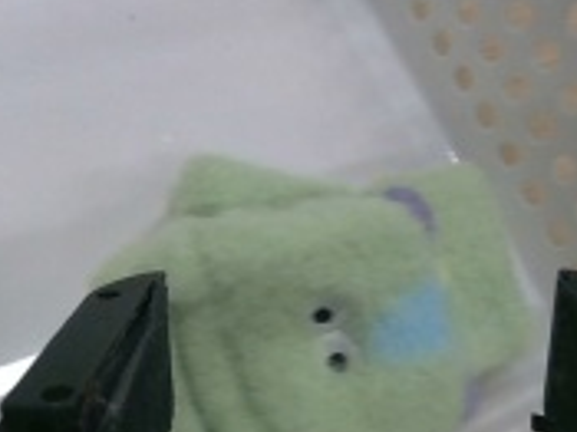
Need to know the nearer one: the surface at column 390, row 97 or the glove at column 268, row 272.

the glove at column 268, row 272

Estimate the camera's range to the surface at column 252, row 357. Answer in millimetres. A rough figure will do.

148 mm

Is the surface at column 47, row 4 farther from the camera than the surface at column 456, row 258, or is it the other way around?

the surface at column 47, row 4

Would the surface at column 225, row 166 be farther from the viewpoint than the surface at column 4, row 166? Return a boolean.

false

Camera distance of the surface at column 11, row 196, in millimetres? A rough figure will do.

202 mm

